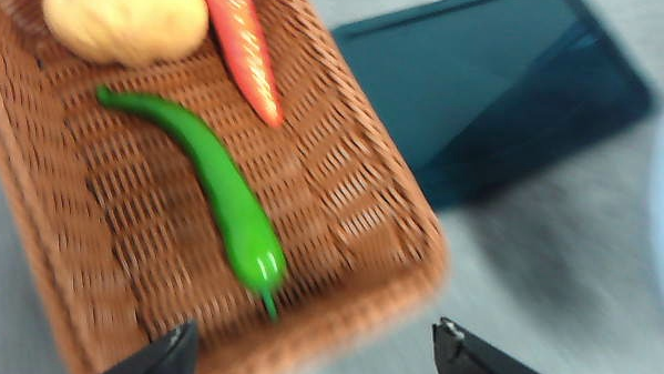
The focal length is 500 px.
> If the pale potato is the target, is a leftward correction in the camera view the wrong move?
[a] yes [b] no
[b]
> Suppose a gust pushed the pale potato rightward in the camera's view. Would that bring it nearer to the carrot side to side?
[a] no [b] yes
[b]
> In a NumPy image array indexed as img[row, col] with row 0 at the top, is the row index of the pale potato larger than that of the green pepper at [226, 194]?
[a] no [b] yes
[a]
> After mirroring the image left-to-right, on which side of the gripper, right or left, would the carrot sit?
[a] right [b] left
[a]
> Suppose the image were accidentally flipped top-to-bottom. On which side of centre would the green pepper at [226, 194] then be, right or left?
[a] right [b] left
[b]
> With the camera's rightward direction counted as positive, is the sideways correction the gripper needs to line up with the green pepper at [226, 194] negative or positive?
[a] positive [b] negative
[b]
